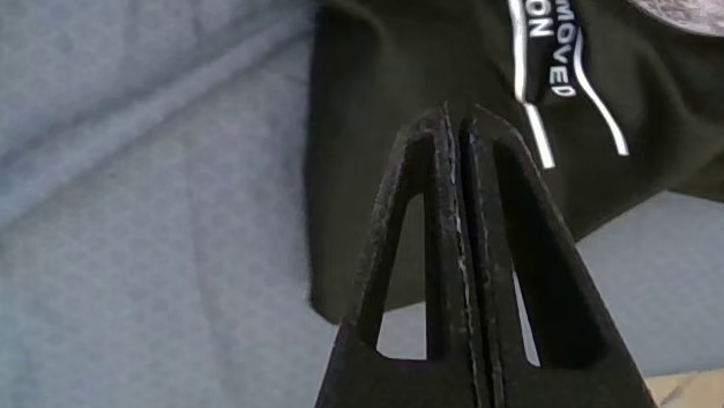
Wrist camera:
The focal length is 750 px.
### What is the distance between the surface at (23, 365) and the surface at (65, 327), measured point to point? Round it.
~0.02 m

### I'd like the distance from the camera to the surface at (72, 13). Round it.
~0.22 m

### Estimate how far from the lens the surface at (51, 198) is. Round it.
~0.23 m

